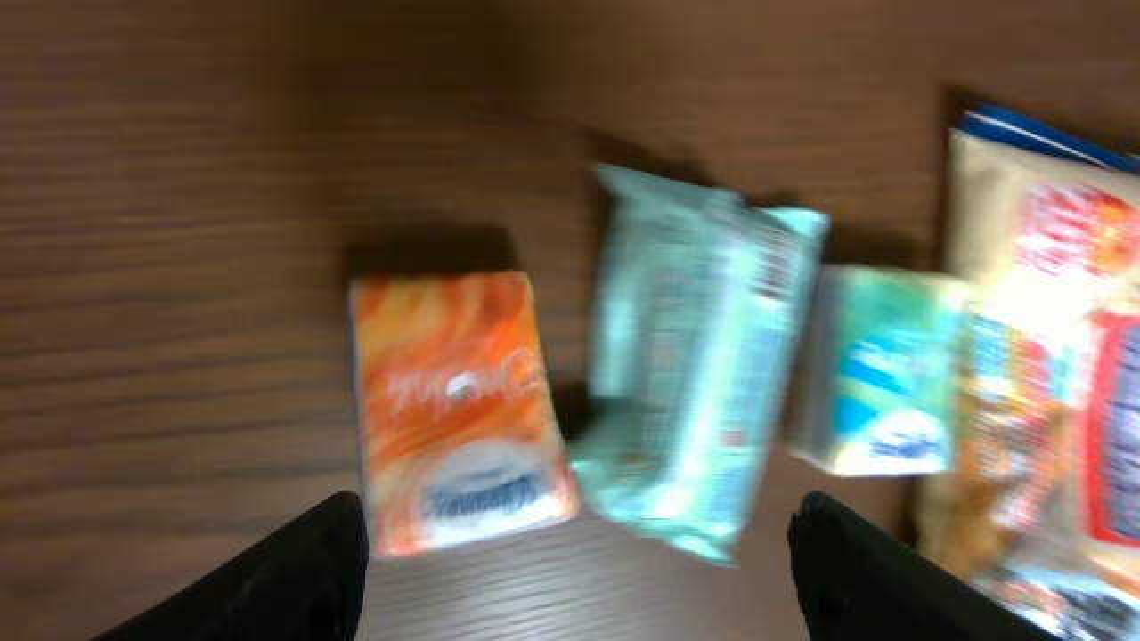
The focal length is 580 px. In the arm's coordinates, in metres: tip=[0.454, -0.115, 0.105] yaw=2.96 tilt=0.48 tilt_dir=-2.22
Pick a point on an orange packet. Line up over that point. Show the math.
Orange packet: pixel (469, 481)
Where the gripper would land: (517, 437)
Error right in the image ~ -0.013 m
Error up in the image ~ -0.011 m
Image right, in the arm's axes = (cos(yaw), sin(yaw)) = (cos(2.96), sin(2.96)) = (-0.984, 0.181)
Image up, in the arm's axes = (-sin(yaw), cos(yaw)) = (-0.181, -0.984)
Move = error right * image right + error up * image up = -0.013 * (-0.984, 0.181) + (-0.011) * (-0.181, -0.984) = (0.015, 0.008) m
New position = tip + move = (0.454, -0.115) + (0.015, 0.008) = (0.469, -0.107) m
Distance to move = sqrt(0.015**2 + 0.008**2) = 0.017 m
Lined up already (within 0.02 m)? 0.017 < 0.02, so yes
